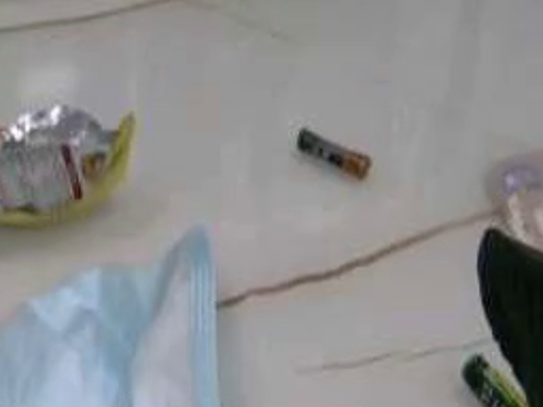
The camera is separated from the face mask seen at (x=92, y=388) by 10.9 inches.
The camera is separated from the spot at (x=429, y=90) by 19.1 inches.
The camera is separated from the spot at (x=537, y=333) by 4.5 inches.
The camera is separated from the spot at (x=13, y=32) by 21.0 inches.
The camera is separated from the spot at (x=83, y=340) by 11.5 inches.
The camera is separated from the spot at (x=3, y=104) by 18.1 inches.
